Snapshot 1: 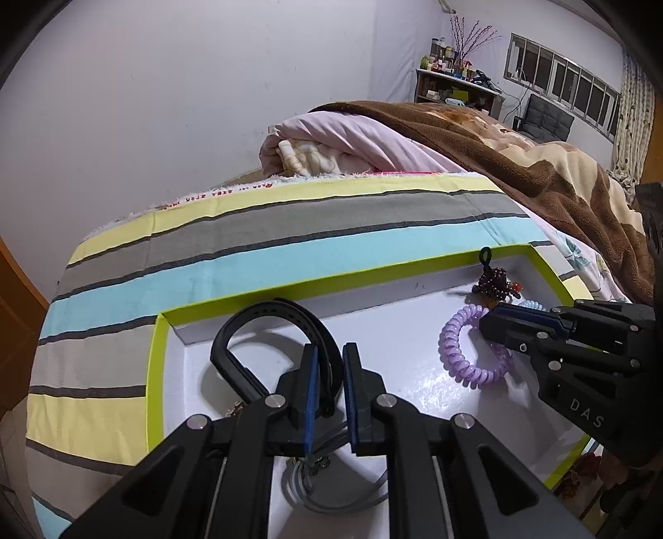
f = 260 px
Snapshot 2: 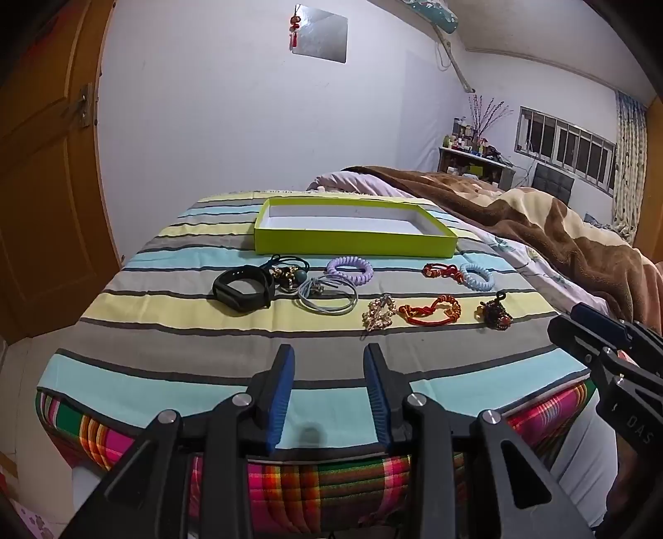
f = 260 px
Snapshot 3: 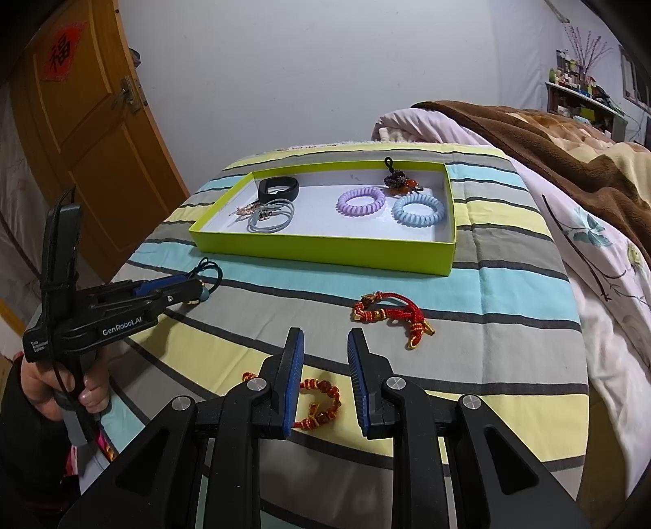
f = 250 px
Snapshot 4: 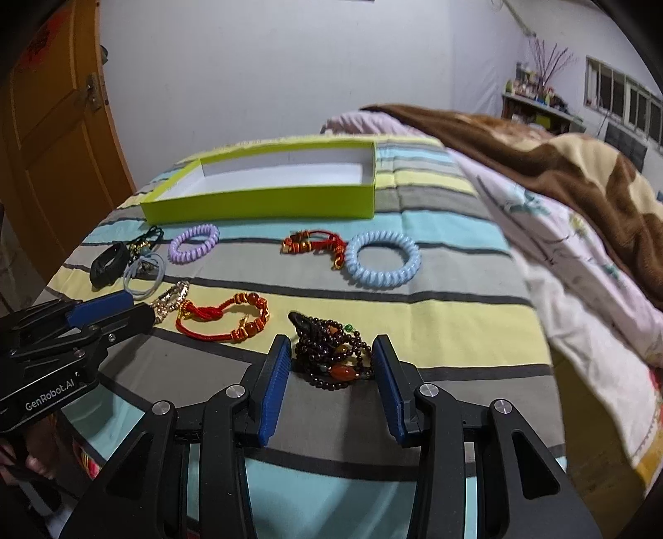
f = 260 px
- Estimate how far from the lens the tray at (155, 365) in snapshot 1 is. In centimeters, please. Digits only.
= 10.0
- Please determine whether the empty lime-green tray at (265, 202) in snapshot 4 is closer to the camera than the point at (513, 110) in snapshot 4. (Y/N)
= Y
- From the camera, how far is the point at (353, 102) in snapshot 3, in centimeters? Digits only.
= 110.5
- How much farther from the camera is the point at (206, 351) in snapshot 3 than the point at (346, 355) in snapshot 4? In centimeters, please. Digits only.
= 6.2
